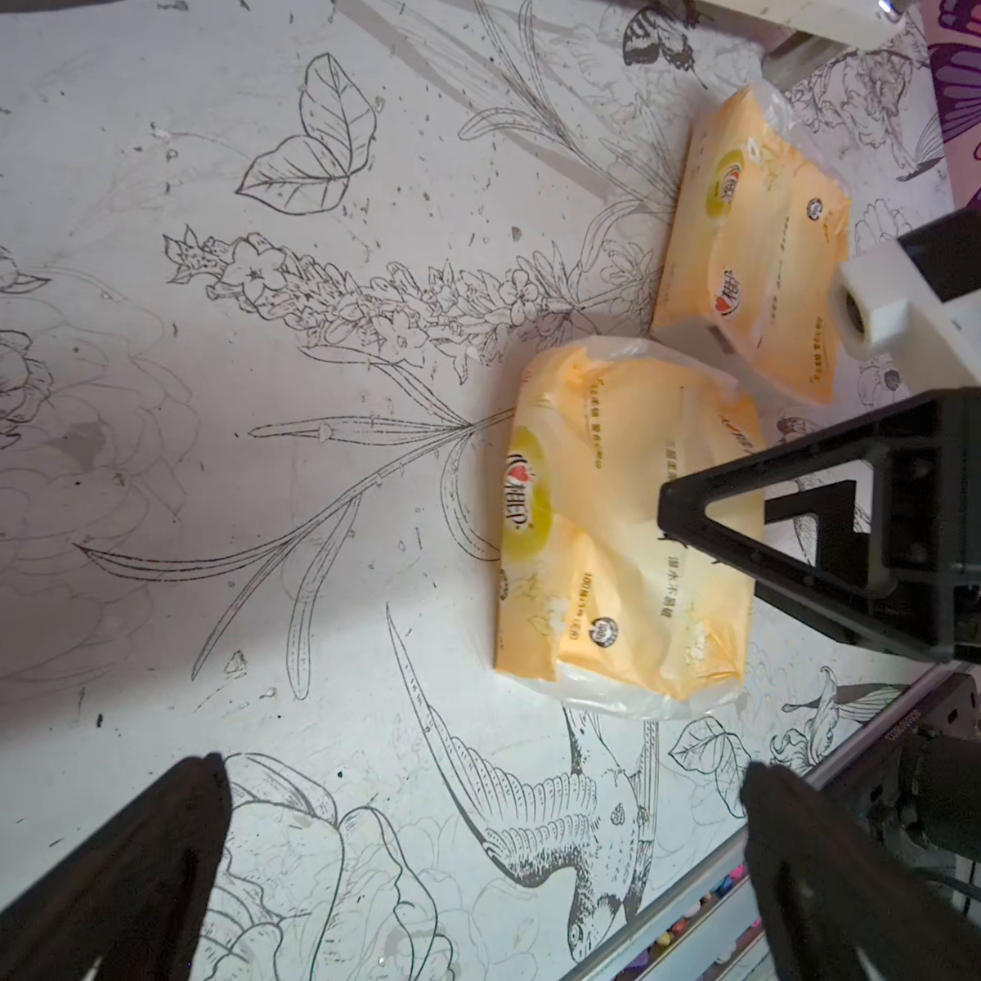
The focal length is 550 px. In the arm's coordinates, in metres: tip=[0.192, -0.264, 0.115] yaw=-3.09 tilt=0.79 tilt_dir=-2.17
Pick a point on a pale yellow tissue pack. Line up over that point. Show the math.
Pale yellow tissue pack: pixel (624, 618)
Spot straight below the gripper: (326, 682)
Gap right in the picture: about 0.097 m
Gap up in the picture: about 0.017 m
Picture right, in the arm's axes = (cos(yaw), sin(yaw)) = (cos(-3.09), sin(-3.09)) = (-0.999, -0.052)
Picture up, in the arm's axes = (-sin(yaw), cos(yaw)) = (0.052, -0.999)
Move = gap right * picture right + gap up * picture up = 0.097 * (-0.999, -0.052) + 0.017 * (0.052, -0.999) = (-0.096, -0.022) m
Goal = tip + move = (0.192, -0.264) + (-0.096, -0.022) = (0.096, -0.286) m
Distance to move = sqrt((-0.096)^2 + (-0.022)^2) = 0.098 m
Lined up to begin with (within 0.02 m)? 0.098 >= 0.02, so no
